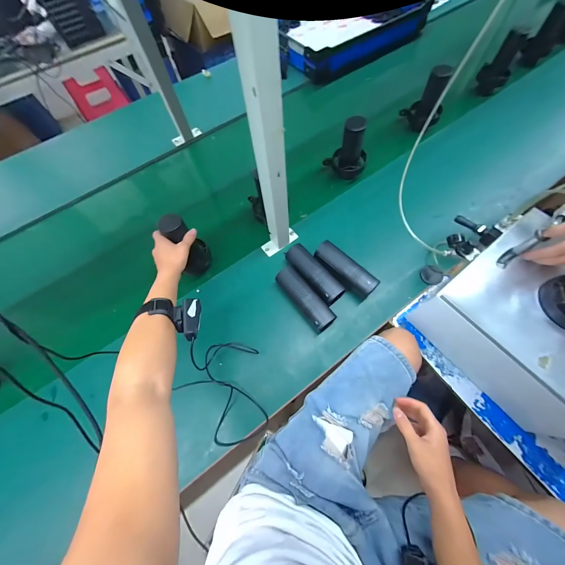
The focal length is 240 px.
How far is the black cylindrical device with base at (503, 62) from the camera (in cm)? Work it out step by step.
Edge pixels: (527, 31), (477, 95)
Real size ≈ 26.5 cm
Size in the image = sqrt((527 - 477)^2 + (95 - 31)^2) = 81 px
Depth = focal length * real size / size in the image = 240 * 26.5 / 81 = 78.5 cm
